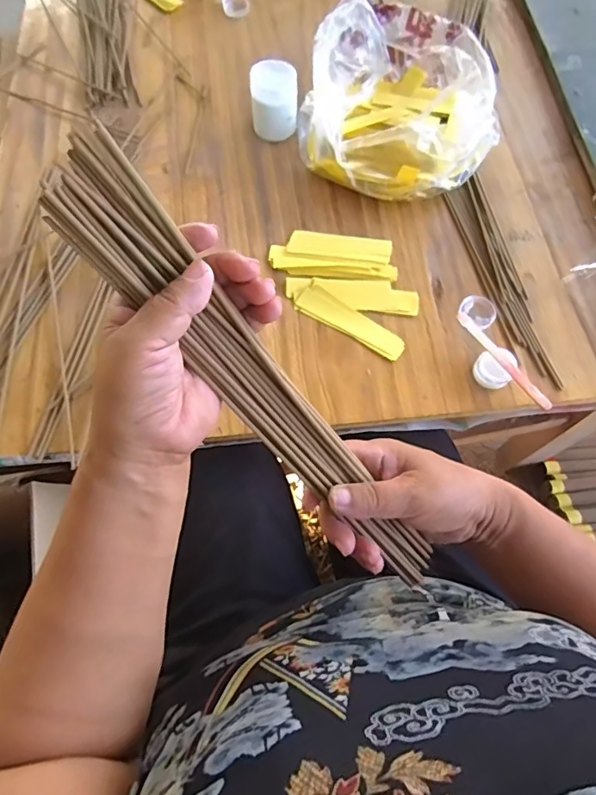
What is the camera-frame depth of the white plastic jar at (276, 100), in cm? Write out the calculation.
Edges: (271, 59), (274, 142)
Real size across the view ≈ 10.0 cm
Apparent size = √((274 - 271)² + (142 - 59)²) = 83 px
Focal length ≈ 490 px
Distance from the camera = focal length × real size / apparent size = 490 × 10.0 / 83 = 59.0 cm
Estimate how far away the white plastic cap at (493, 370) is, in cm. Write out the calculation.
Edges: (472, 366), (518, 366)
Real size across the view ≈ 4.5 cm
Apparent size = 518 - 472 = 46 px
Distance from the camera = focal length × real size / apparent size = 490 × 4.5 / 46 = 47.9 cm
